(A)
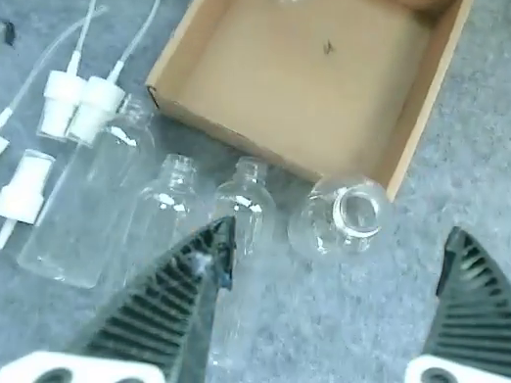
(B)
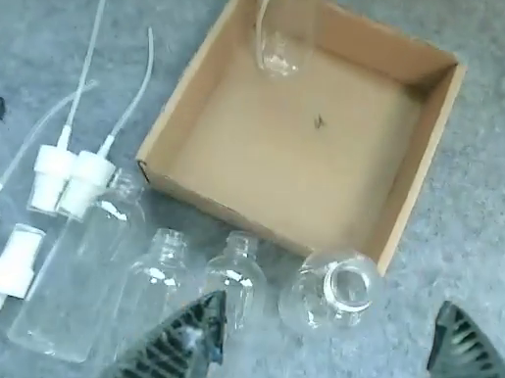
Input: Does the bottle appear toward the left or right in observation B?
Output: left
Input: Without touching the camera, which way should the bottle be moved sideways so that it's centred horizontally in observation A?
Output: right
